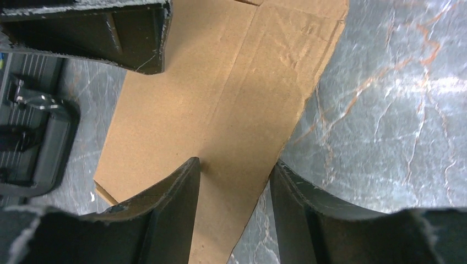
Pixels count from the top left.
The cardboard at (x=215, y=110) sits on which side of the fingers, left or right? Answer in a sentence.
Answer:
To line up with the cardboard, the gripper must shift left.
Would the gripper still be short of the cardboard after advancing 1cm in the direction it points?
Answer:
Yes.
